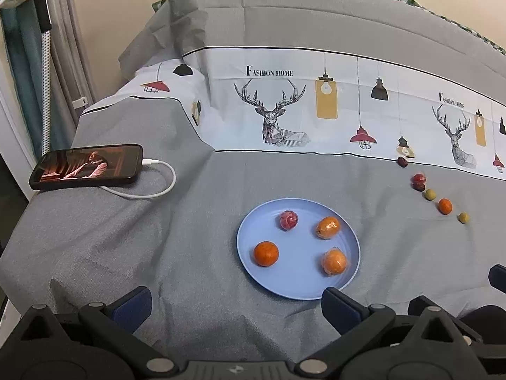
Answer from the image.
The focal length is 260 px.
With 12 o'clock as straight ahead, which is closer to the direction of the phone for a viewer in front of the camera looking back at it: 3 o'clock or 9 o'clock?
3 o'clock
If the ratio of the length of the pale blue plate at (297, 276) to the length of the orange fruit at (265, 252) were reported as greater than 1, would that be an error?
no
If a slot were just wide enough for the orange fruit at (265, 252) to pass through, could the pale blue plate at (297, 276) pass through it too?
no
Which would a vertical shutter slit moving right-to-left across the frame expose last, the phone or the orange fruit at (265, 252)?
the phone
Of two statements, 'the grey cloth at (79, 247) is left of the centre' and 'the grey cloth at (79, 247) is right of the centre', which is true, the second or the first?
the first
